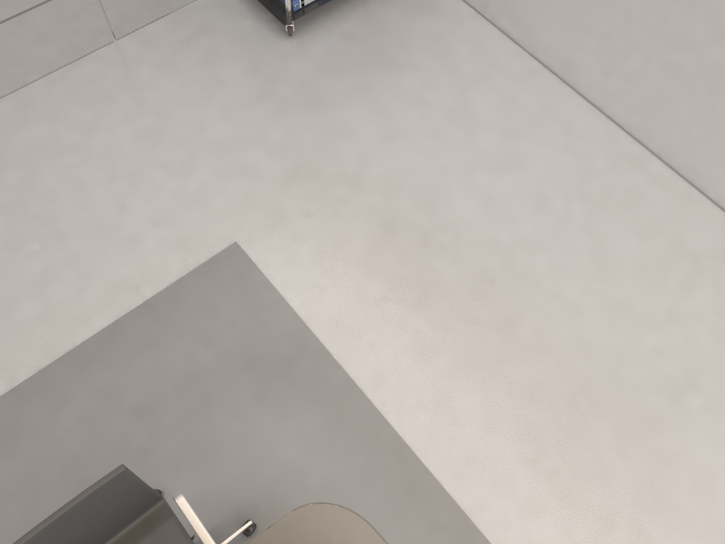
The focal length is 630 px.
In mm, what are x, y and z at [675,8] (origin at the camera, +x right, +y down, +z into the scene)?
(1437, -1206, 2879)

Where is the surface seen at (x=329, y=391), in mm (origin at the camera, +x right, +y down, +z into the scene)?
(-146, 530, 2788)

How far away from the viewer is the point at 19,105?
136 inches

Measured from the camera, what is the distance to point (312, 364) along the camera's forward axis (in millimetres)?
2840

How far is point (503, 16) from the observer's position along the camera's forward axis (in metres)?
3.76

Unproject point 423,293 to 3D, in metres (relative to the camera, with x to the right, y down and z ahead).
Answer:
(0.29, 0.10, 3.02)

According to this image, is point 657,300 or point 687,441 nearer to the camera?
point 687,441

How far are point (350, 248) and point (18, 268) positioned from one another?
160 centimetres

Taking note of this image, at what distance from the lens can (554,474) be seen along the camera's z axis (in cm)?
267

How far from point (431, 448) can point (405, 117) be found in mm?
1806

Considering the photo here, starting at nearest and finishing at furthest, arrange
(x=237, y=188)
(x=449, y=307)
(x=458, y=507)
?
1. (x=458, y=507)
2. (x=449, y=307)
3. (x=237, y=188)

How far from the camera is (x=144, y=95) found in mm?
3509

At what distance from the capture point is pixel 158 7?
3711 millimetres

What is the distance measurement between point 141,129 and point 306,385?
5.59 feet

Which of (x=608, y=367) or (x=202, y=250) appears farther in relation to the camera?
(x=202, y=250)

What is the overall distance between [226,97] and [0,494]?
223 centimetres

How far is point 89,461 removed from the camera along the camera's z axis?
8.59 ft

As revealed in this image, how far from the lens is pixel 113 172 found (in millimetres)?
3271

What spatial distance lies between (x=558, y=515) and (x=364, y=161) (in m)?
1.94

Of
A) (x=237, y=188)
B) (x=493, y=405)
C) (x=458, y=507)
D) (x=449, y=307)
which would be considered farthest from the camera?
(x=237, y=188)

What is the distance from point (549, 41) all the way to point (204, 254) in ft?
7.46

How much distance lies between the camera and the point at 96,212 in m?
3.16
